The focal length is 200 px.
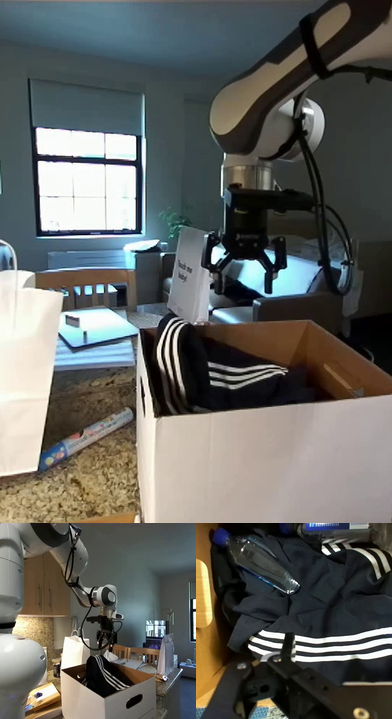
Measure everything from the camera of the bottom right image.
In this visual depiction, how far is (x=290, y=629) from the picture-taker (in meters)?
0.37

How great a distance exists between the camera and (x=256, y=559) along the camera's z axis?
38.7cm

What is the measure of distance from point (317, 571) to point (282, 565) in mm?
70

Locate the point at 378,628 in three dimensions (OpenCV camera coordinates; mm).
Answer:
(127, 12, 290)

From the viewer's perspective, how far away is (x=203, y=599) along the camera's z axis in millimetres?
319

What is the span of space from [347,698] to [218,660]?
0.37 m

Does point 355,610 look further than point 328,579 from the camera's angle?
No

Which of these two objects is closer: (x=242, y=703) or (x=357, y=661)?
(x=242, y=703)

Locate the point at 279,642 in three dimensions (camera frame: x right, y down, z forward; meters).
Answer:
(-0.025, 0.039, 0.359)

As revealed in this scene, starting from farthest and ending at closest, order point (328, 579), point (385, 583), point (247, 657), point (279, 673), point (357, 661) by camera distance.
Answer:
1. point (247, 657)
2. point (328, 579)
3. point (357, 661)
4. point (385, 583)
5. point (279, 673)

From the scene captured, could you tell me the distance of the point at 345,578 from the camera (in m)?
0.36

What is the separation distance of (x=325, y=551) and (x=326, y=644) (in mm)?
183

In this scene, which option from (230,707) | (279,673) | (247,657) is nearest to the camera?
(230,707)

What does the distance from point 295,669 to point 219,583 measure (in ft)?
1.07

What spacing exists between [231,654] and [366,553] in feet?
1.17

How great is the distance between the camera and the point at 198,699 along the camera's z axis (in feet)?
1.04

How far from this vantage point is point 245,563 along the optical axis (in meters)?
0.39

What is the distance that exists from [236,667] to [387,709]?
0.07 m

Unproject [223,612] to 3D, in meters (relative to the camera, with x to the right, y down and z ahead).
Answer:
(-0.132, -0.016, 0.393)

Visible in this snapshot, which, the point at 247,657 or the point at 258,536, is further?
the point at 247,657

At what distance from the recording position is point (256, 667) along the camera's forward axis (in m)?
0.12

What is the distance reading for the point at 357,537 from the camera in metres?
0.34

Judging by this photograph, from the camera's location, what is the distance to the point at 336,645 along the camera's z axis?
1.193ft
